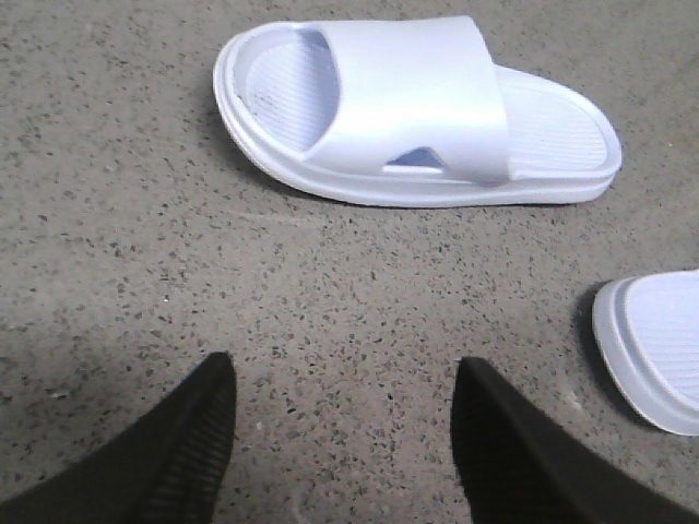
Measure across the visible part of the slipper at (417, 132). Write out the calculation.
Real size ≈ 9.0 cm
Endpoints: (414, 21), (420, 207)
Size in pixels = √((420 - 414)² + (207 - 21)²) = 186 px
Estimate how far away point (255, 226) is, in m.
0.23
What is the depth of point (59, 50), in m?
0.23
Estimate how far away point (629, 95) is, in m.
0.41
